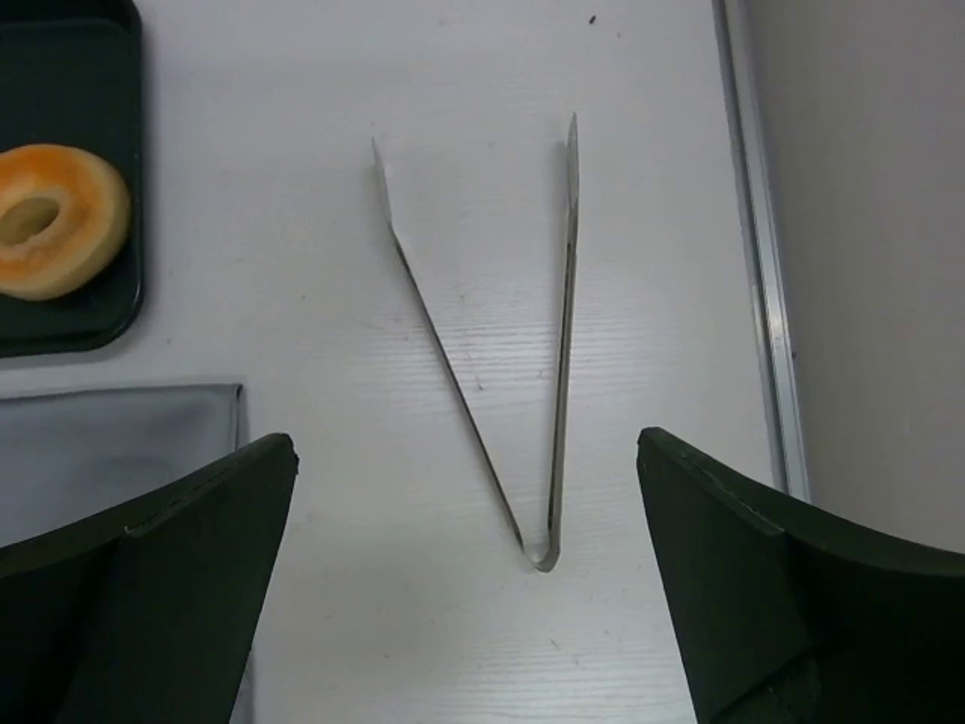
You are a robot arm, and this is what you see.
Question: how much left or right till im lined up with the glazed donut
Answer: left: 0.230 meters

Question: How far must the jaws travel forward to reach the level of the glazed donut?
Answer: 0.204 meters

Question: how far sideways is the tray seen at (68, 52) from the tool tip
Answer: left: 0.264 meters

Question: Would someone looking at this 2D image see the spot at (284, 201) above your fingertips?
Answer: yes

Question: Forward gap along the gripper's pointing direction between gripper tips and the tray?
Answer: 0.323 meters

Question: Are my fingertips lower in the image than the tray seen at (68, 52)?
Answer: yes

